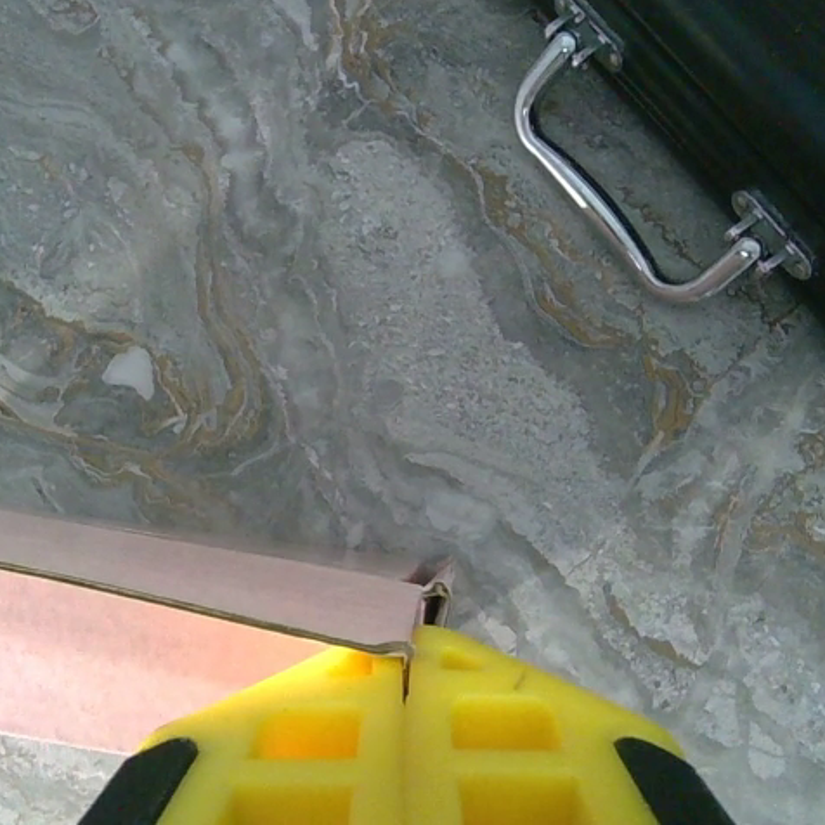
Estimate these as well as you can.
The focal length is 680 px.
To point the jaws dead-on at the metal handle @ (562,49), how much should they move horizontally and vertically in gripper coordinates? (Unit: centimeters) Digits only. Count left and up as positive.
-5.7, 8.6
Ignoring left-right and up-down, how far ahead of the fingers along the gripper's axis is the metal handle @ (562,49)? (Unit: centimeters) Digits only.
19.4
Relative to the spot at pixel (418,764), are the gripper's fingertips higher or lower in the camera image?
higher
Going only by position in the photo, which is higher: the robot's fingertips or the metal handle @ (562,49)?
the metal handle @ (562,49)
